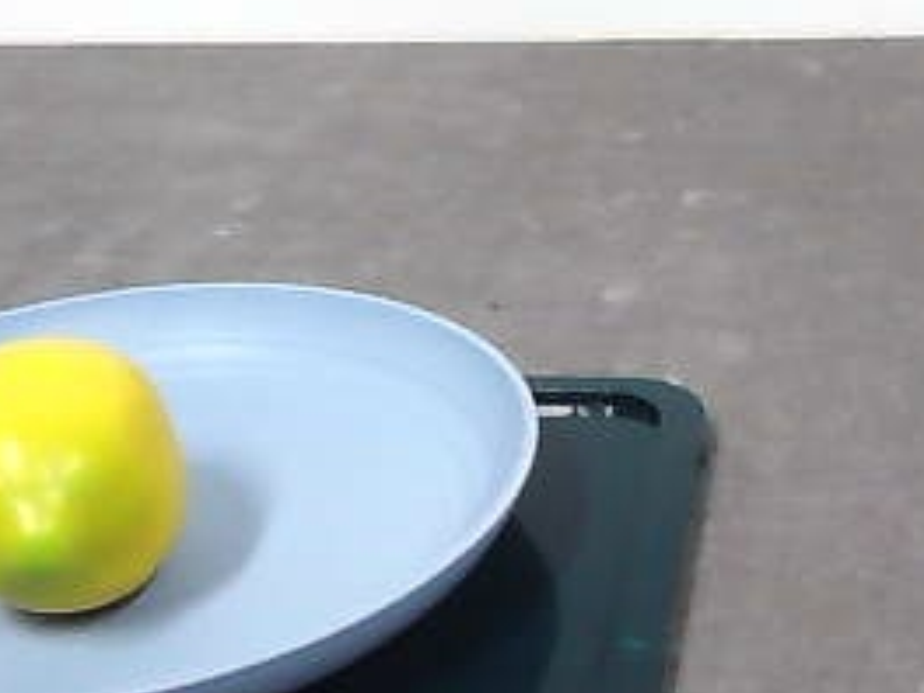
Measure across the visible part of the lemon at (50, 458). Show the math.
Real span ≈ 6.1 cm
Edges: (50, 337), (50, 610)
Apparent span = 610 - 337 = 273 px
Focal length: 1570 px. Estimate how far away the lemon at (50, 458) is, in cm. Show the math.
Distance from the camera = focal length * real span / apparent span = 1570 * 6.1 / 273 = 35.1 cm
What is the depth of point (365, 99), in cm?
68.5
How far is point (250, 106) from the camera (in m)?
0.683
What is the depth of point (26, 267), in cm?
55.0
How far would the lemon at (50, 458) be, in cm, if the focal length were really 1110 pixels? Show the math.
Distance from the camera = focal length * real span / apparent span = 1110 * 6.1 / 273 = 24.8 cm
